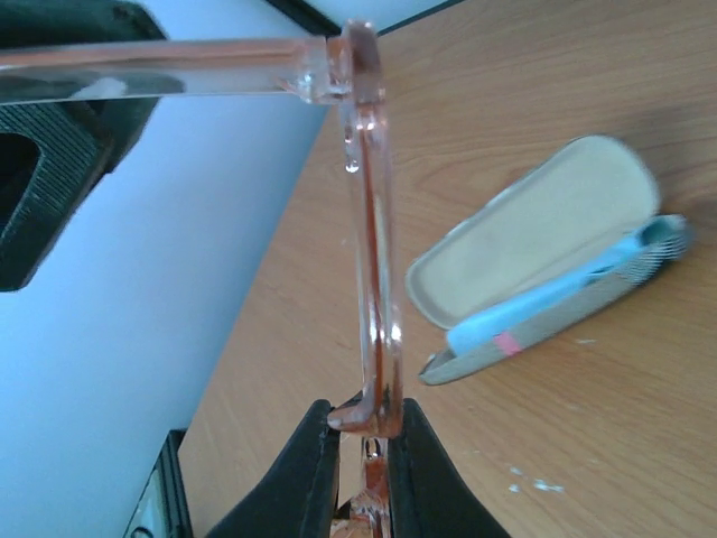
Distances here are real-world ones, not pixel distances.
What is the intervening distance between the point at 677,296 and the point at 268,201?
632 mm

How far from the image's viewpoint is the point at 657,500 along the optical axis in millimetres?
188

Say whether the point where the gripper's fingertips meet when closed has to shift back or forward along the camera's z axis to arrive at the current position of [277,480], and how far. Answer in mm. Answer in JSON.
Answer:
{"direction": "back", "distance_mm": 35}

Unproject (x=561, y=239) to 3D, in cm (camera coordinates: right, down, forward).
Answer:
(12.0, -1.6, 25.6)

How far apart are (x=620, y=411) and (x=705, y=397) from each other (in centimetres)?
3.6

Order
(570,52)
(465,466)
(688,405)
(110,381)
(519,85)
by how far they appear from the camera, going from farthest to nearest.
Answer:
(110,381)
(519,85)
(570,52)
(465,466)
(688,405)

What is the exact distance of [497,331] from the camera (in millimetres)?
262

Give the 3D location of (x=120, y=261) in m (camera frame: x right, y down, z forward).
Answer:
(-0.365, -0.008, 0.669)

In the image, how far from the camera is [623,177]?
22.6cm

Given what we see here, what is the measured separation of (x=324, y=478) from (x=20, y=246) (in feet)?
0.346

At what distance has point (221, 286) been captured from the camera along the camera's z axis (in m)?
0.745

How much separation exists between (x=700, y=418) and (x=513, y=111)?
0.812ft

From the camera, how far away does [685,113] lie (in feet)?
0.771

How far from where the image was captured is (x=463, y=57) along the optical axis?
42.9cm

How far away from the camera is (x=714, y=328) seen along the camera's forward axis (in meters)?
0.192

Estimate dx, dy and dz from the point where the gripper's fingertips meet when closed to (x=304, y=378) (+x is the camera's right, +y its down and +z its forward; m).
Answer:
(-0.059, 0.085, 0.369)

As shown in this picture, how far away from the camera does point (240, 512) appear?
0.174 feet

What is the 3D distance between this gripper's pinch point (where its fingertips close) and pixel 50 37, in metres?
0.117

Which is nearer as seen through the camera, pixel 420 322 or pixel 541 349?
pixel 541 349

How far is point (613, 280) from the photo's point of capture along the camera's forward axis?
0.184m

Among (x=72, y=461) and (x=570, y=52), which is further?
(x=72, y=461)

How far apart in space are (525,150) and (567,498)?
226mm

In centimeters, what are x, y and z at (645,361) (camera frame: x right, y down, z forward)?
(13.9, 4.6, 21.0)

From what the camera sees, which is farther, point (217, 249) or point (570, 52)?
point (217, 249)

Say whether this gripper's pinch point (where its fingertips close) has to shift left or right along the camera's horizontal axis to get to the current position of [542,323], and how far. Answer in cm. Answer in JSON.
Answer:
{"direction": "right", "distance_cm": 8.5}

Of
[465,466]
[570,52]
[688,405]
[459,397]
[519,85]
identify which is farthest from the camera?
[519,85]

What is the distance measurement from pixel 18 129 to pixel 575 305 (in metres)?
0.203
